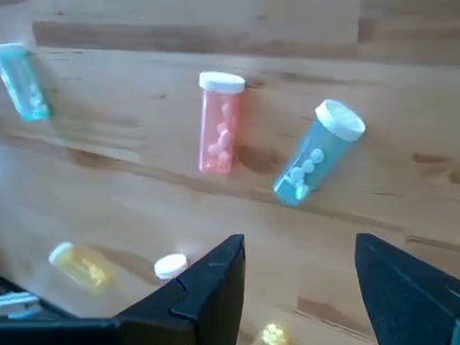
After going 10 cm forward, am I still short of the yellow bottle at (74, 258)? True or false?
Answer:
true
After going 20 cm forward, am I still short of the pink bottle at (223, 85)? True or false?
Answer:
false
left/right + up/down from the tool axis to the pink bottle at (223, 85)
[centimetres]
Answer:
4.1 cm left, 4.2 cm up
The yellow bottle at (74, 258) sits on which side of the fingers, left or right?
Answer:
left
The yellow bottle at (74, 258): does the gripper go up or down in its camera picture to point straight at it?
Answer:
down
